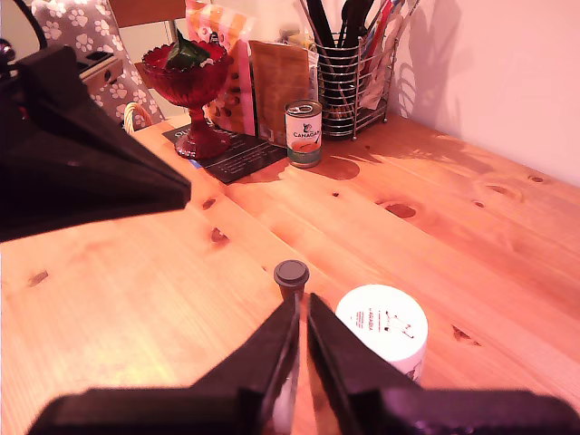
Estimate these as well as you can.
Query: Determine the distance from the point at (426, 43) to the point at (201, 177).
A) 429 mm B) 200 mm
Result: A
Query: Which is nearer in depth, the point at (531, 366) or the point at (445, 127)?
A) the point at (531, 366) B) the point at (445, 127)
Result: A
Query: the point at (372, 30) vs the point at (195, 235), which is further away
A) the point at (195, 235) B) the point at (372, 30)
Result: B
